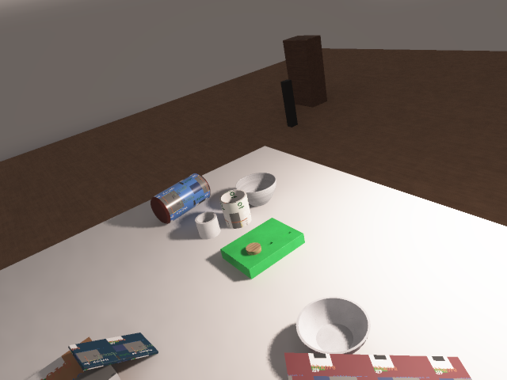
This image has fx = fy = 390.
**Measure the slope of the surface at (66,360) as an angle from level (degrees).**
0 deg

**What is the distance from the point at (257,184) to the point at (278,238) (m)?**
0.217 m

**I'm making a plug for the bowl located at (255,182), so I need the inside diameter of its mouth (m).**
0.085 m

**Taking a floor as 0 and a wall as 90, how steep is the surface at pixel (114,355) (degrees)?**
33 deg

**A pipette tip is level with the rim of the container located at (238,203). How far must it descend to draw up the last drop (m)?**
0.051 m

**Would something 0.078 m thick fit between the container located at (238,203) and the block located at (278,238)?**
nope

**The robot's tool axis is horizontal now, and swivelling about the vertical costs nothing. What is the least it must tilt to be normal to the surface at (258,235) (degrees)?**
90 deg

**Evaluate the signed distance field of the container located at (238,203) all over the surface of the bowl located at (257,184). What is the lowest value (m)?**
0.010 m

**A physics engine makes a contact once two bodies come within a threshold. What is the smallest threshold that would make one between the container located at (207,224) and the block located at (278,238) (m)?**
0.067 m

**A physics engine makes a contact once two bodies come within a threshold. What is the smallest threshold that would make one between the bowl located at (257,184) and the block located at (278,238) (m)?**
0.068 m

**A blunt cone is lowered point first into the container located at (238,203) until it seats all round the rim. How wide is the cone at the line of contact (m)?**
0.048 m

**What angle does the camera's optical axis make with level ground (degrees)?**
28 deg

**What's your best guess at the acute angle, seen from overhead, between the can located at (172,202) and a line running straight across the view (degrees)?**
47 deg

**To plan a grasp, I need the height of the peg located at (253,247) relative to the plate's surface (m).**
0.007 m

